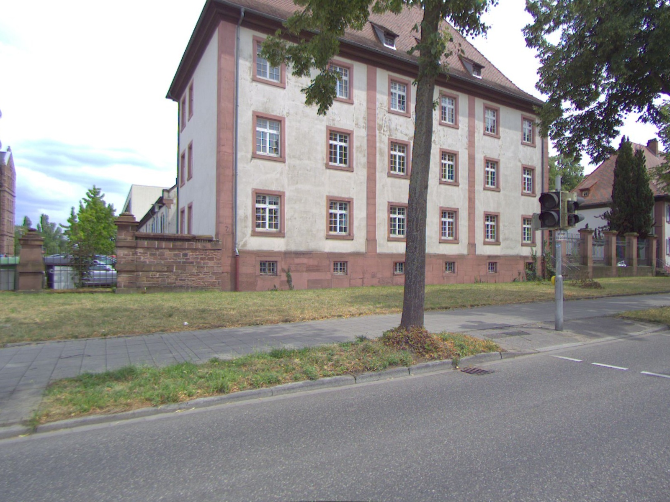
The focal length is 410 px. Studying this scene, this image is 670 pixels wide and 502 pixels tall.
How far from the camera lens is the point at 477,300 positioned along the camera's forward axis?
12959mm

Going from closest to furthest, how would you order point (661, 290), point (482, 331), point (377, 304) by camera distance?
point (482, 331)
point (377, 304)
point (661, 290)

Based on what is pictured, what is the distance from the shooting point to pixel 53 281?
48.8 ft

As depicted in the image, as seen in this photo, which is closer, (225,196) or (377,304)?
(377,304)

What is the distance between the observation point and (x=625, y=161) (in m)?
36.8

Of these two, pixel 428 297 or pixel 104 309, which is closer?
pixel 104 309

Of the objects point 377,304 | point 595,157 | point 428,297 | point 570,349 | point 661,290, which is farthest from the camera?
point 661,290

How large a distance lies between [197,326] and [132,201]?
6772cm

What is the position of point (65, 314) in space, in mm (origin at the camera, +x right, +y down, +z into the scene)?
(-5994, 1365, 9155)

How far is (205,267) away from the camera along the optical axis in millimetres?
16912

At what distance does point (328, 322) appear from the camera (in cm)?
892

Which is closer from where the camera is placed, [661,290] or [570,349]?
[570,349]

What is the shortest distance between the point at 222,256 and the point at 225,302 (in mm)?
6787

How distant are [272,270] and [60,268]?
26.4ft

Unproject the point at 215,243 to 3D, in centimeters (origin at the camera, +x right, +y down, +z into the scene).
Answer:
(-496, -31, 1709)

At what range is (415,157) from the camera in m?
6.95

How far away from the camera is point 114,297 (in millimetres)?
11969

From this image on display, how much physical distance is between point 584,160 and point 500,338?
40.9 feet

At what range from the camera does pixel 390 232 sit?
22.4 meters

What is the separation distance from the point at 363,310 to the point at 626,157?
122 ft

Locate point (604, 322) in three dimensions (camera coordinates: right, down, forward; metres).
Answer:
(6.51, 1.66, 9.92)

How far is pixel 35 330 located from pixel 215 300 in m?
4.36

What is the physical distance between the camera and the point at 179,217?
2560 centimetres
